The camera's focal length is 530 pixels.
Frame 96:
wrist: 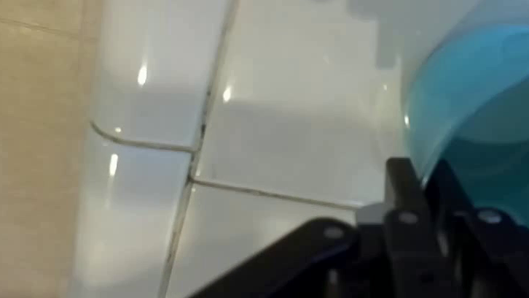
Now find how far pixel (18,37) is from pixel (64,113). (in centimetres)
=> 20.1
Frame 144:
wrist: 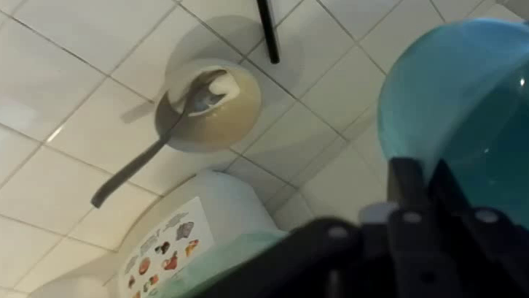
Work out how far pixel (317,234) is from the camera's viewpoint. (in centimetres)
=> 11.8
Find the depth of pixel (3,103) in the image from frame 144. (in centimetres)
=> 59.6
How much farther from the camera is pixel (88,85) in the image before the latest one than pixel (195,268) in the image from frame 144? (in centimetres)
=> 69.4
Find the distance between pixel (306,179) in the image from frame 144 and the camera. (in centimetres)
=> 86.3
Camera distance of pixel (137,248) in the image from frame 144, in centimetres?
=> 74.2
